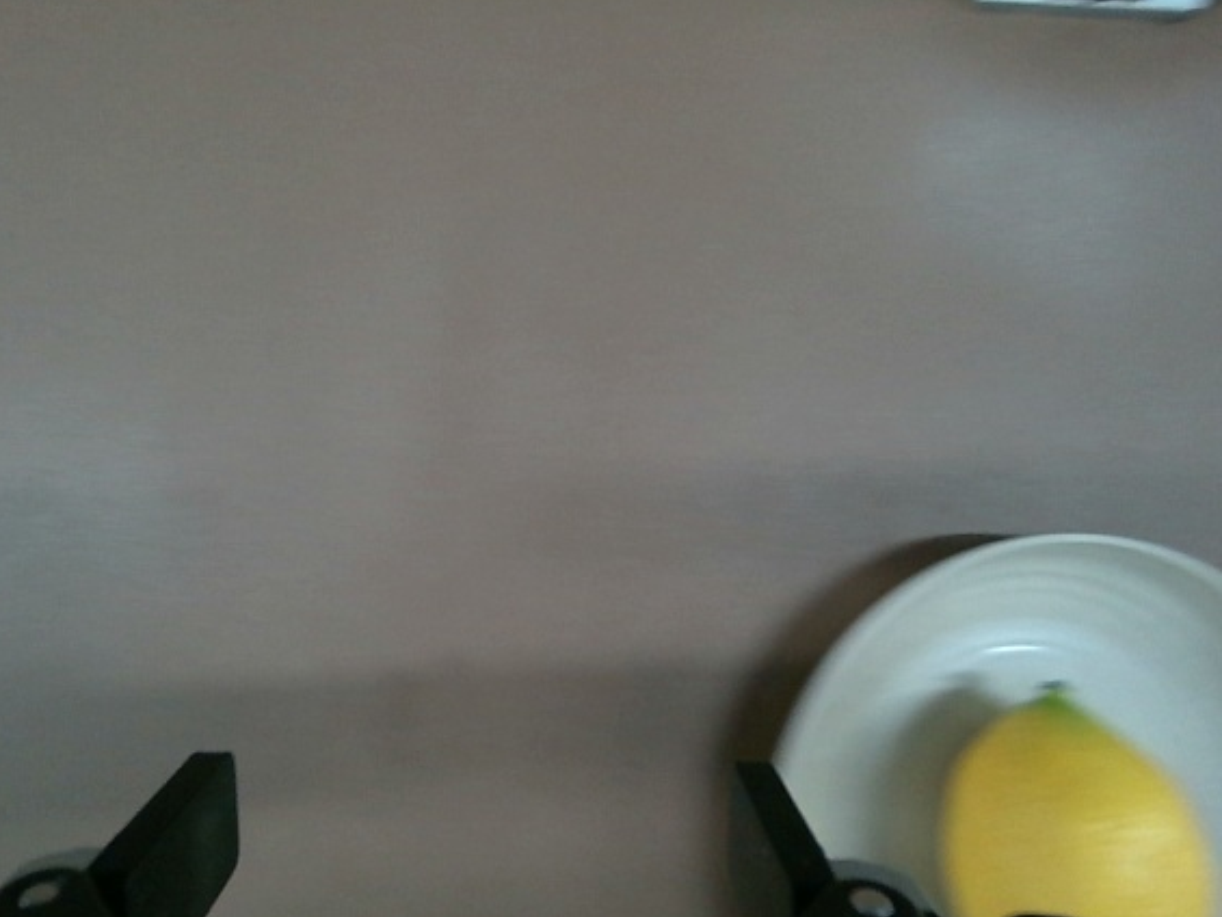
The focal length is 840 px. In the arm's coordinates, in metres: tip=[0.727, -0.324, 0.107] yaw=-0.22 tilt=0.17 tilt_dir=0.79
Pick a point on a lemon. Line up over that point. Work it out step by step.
Lemon: pixel (1065, 825)
Where the gripper would land: (477, 692)
Error right in the image ~ 0.166 m
Error up in the image ~ -0.035 m
Image right, in the arm's axes = (cos(yaw), sin(yaw)) = (cos(-0.22), sin(-0.22)) = (0.976, -0.218)
Image up, in the arm's axes = (-sin(yaw), cos(yaw)) = (0.218, 0.976)
Move = error right * image right + error up * image up = 0.166 * (0.976, -0.218) + (-0.035) * (0.218, 0.976) = (0.154, -0.070) m
New position = tip + move = (0.727, -0.324) + (0.154, -0.070) = (0.881, -0.394) m
Length of the move = sqrt(0.154**2 + (-0.070)**2) = 0.169 m
Lined up before moving (within 0.02 m)? 0.169 >= 0.02, so no
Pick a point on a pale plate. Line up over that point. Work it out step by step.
Pale plate: pixel (1095, 613)
Where the gripper would land: (477, 692)
Error right in the image ~ 0.205 m
Error up in the image ~ 0.020 m
Image right, in the arm's axes = (cos(yaw), sin(yaw)) = (cos(-0.22), sin(-0.22)) = (0.976, -0.218)
Image up, in the arm's axes = (-sin(yaw), cos(yaw)) = (0.218, 0.976)
Move = error right * image right + error up * image up = 0.205 * (0.976, -0.218) + 0.020 * (0.218, 0.976) = (0.204, -0.025) m
New position = tip + move = (0.727, -0.324) + (0.204, -0.025) = (0.931, -0.349) m
Length of the move = sqrt(0.204**2 + (-0.025)**2) = 0.206 m
Lined up before moving (within 0.02 m)? 0.206 >= 0.02, so no
